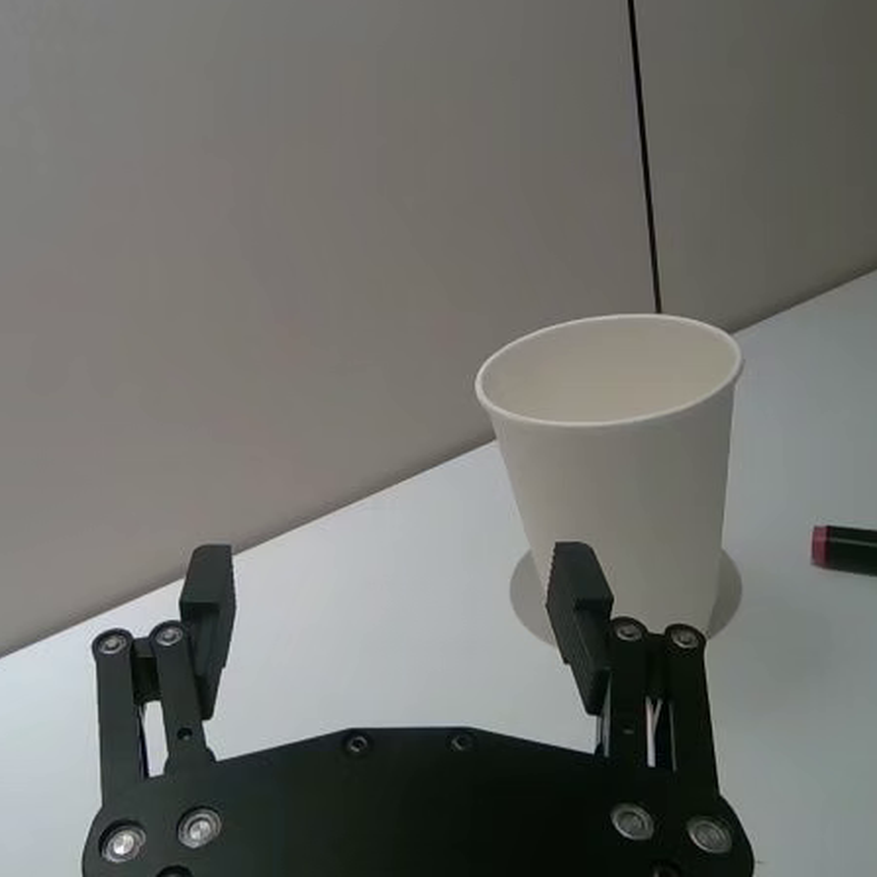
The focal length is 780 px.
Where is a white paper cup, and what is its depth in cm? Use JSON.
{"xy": [613, 454], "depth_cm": 23.7}
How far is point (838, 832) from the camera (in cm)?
21.8
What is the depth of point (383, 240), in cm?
40.8
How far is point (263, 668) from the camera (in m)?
0.34
